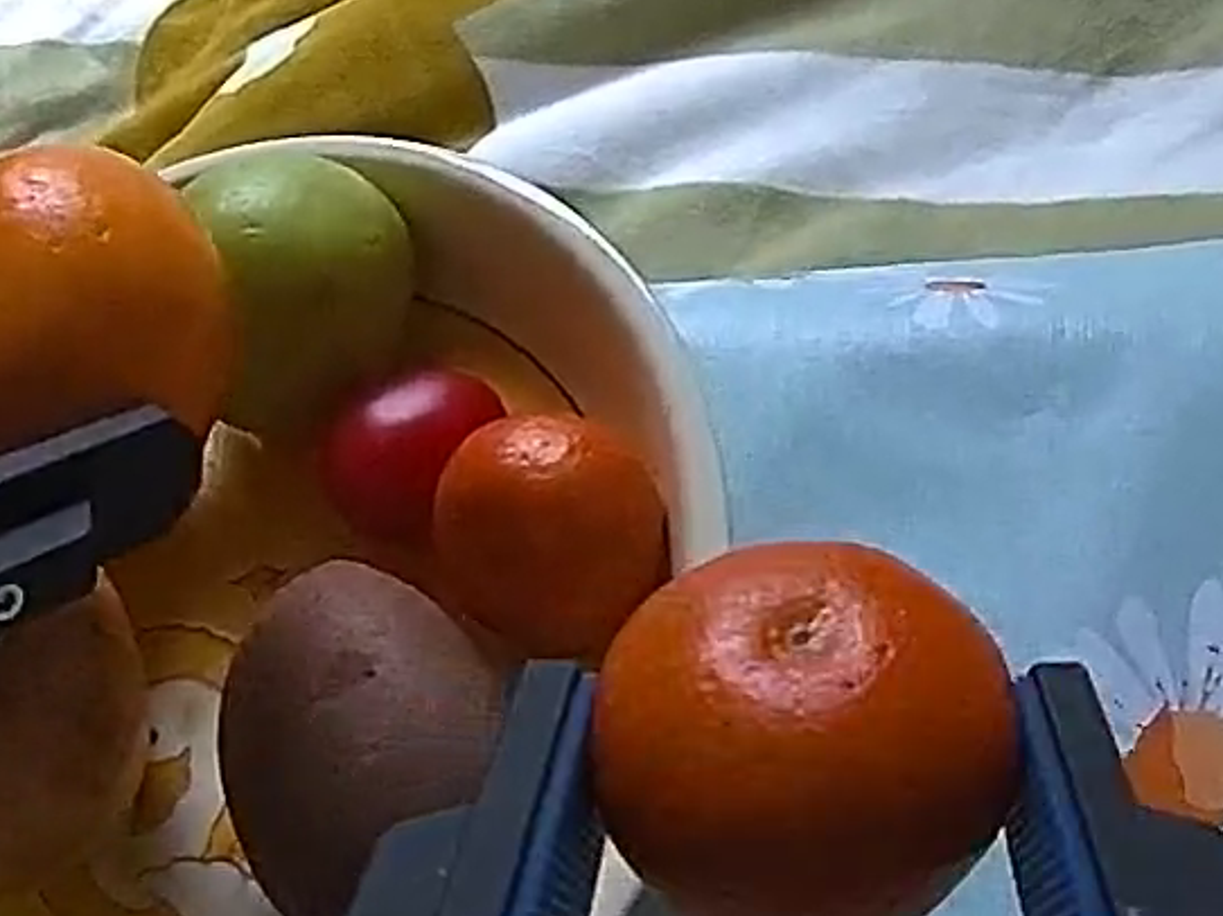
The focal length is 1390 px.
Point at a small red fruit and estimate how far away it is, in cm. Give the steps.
Location: (382, 452)
Endpoints: (348, 524), (449, 369)
Size in the image = sqrt((449 - 348)^2 + (524 - 369)^2) = 185 px
Real size: about 3.2 cm
Distance = focal length * real size / size in the image = 1390 * 3.2 / 185 = 24.0 cm
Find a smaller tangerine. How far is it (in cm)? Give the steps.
Location: (544, 524)
Endpoints: (481, 622), (613, 436)
Size in the image = sqrt((613 - 481)^2 + (622 - 436)^2) = 228 px
Real size: about 3.7 cm
Distance = focal length * real size / size in the image = 1390 * 3.7 / 228 = 22.6 cm
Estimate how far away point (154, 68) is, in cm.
64.2
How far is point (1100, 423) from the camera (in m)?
0.249
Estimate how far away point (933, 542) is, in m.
0.240
